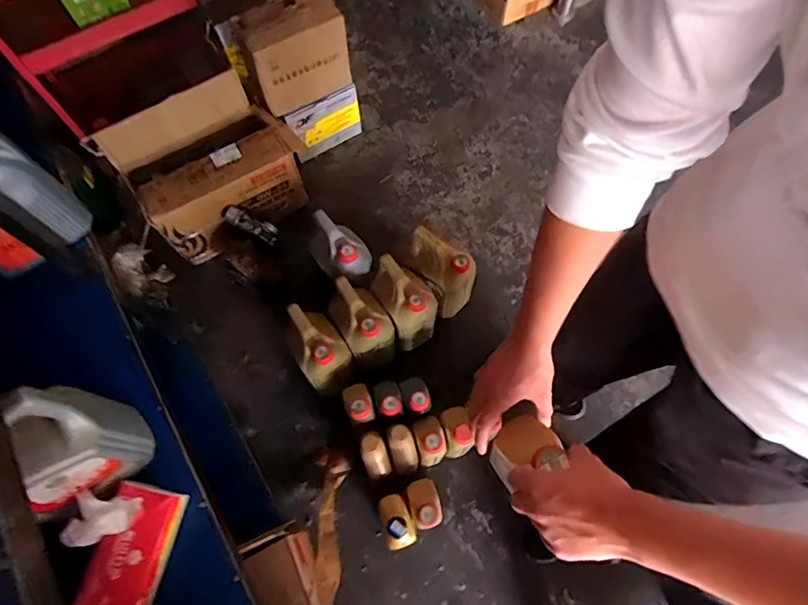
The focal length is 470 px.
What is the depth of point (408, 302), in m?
1.191
